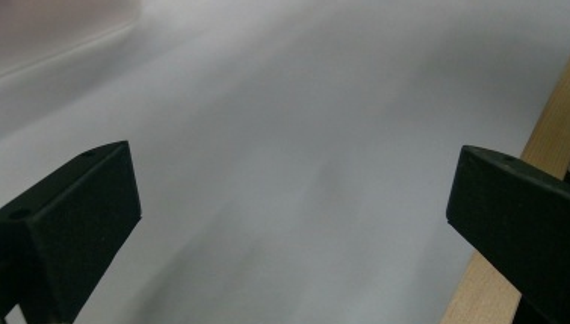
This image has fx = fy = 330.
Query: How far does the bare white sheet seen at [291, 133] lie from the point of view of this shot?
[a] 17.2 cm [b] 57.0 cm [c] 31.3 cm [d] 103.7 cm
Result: a
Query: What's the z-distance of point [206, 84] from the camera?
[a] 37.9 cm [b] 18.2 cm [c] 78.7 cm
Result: b
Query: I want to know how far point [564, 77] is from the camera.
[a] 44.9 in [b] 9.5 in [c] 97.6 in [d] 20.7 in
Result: b
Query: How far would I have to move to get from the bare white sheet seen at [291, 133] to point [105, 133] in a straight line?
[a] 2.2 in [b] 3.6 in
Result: b
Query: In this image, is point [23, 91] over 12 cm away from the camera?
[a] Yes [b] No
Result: a
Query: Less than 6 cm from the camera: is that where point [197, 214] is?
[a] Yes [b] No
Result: b
